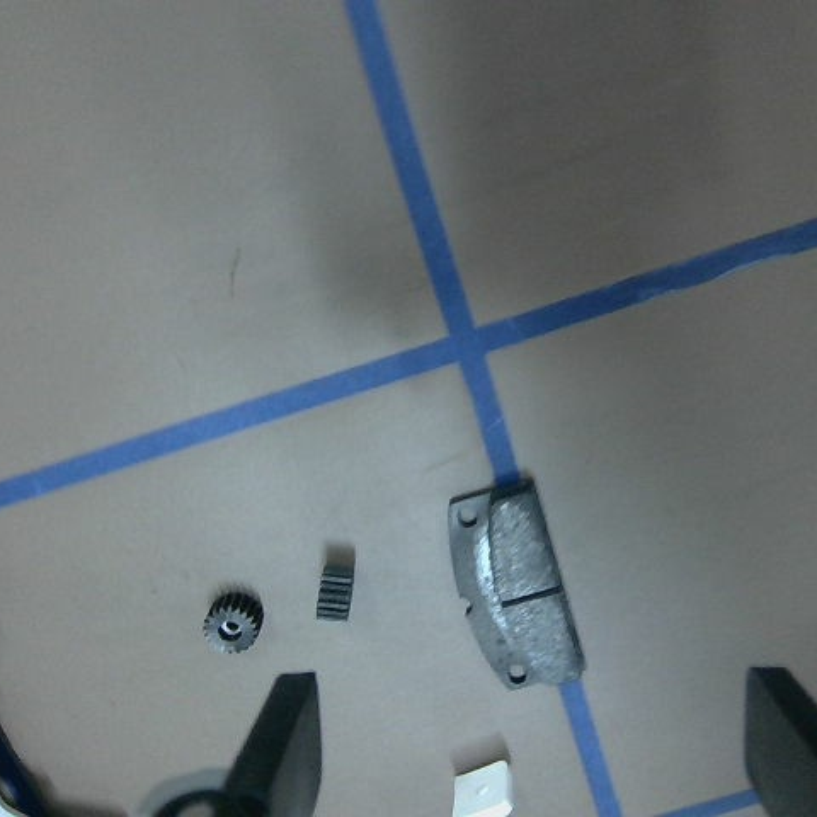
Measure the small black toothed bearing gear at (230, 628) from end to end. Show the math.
Physical size ≈ 2.4 cm
Opposite edges: (225, 651), (240, 592)
Apparent size = √((240 − 225)² + (651 − 592)²) = 61 px
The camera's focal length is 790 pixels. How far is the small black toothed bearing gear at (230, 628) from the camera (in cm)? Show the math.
Distance from the camera = focal length × physical size ÷ apparent size = 790 × 2.4 ÷ 61 = 31.1 cm
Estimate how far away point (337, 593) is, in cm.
31.2
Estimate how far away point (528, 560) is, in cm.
30.8
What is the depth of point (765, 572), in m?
0.327
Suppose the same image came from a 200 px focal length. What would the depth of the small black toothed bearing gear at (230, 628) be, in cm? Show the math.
Distance from the camera = focal length × physical size ÷ apparent size = 200 × 2.4 ÷ 61 = 7.9 cm
